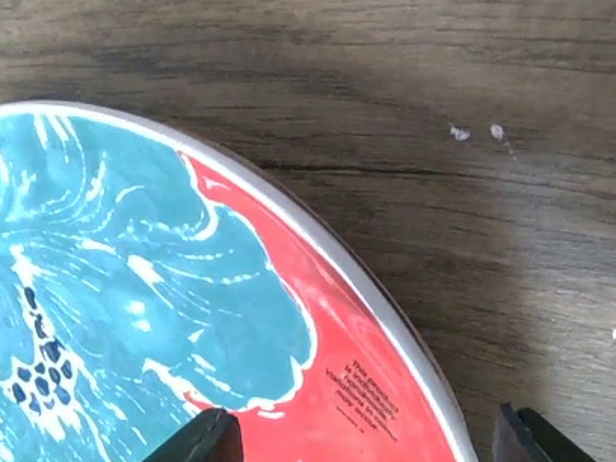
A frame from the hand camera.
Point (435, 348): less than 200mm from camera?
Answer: yes
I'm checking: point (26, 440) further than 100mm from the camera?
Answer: yes
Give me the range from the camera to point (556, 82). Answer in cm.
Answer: 11.8
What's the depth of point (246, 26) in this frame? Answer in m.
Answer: 0.149
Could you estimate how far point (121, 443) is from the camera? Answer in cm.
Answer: 17.9
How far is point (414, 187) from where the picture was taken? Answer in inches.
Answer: 5.5
